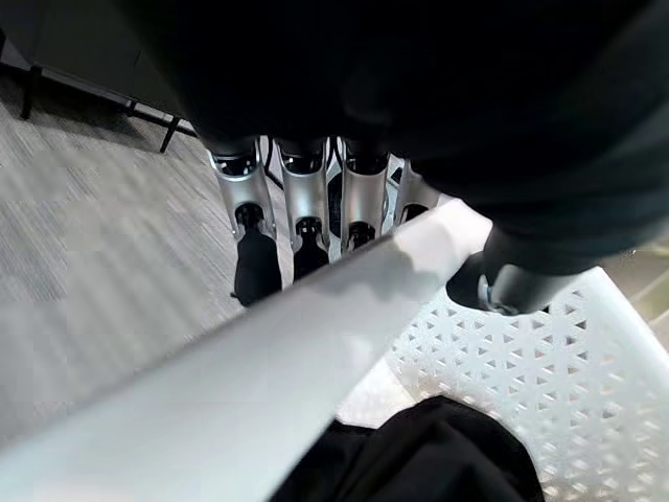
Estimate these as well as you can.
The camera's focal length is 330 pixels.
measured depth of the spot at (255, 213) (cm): 12
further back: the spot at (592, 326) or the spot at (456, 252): spot at (592, 326)
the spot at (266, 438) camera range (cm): 7
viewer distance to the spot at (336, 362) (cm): 8
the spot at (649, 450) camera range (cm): 17
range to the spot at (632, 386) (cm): 17
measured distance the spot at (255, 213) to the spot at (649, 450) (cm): 23
